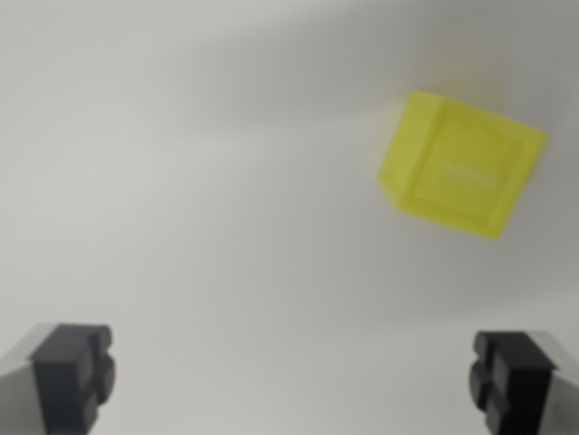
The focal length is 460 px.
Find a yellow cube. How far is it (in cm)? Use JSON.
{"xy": [459, 162], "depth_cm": 20.9}
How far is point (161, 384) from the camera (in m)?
0.308
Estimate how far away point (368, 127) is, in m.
0.256
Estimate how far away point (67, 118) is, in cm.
25.5
